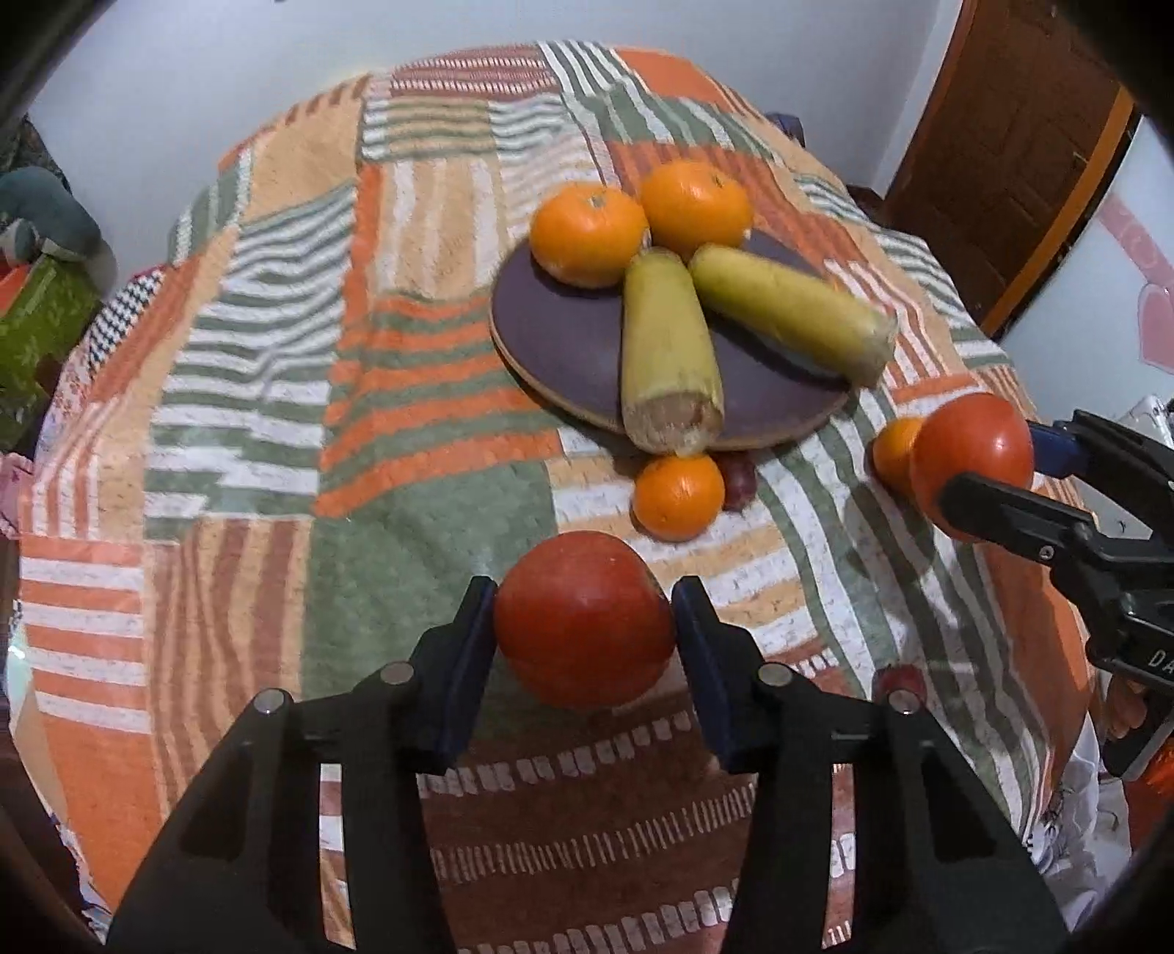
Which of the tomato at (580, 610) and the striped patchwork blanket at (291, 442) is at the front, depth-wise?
tomato
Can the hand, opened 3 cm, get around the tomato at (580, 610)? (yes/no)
No.
